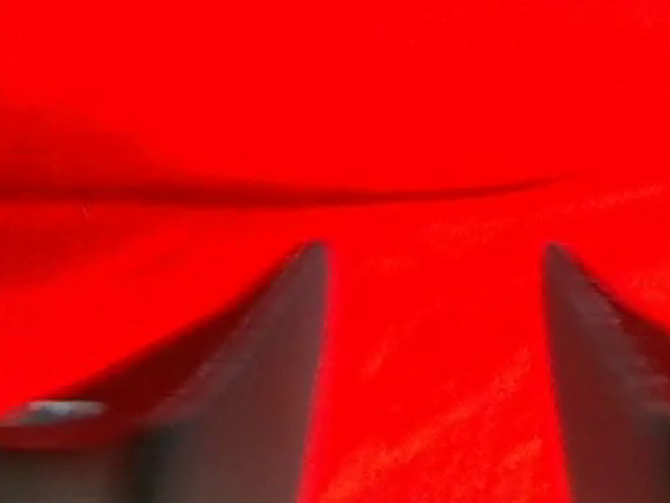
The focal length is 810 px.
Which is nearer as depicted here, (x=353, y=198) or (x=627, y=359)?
(x=627, y=359)

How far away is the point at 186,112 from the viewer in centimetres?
18.6

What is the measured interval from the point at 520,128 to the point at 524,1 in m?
0.037

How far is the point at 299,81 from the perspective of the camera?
0.643 feet

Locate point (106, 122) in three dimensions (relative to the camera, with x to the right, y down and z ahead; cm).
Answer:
(-4.9, -2.8, 17.9)

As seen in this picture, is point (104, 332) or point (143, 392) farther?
point (104, 332)

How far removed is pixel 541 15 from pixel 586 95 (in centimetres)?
2.9

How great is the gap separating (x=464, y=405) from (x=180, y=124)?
0.109 m

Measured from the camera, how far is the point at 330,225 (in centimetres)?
20.4

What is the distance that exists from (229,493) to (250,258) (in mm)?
112

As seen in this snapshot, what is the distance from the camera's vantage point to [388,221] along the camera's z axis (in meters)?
0.211

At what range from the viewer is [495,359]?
0.231 meters

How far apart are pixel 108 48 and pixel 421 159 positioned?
8.2cm

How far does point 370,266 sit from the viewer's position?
210mm

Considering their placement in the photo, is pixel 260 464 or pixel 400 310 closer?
pixel 260 464

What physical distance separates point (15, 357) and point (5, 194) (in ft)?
0.110

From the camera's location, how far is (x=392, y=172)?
0.209 m

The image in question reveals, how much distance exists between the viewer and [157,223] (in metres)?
0.186

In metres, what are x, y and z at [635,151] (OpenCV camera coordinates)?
(0.095, -0.031, 0.245)

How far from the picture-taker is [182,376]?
8.9 cm

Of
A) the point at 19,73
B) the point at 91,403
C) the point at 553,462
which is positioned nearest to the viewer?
the point at 91,403

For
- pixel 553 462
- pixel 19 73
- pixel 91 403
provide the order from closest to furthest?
pixel 91 403 → pixel 19 73 → pixel 553 462

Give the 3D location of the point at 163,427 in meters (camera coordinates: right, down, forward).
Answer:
(-0.014, 0.014, 0.071)
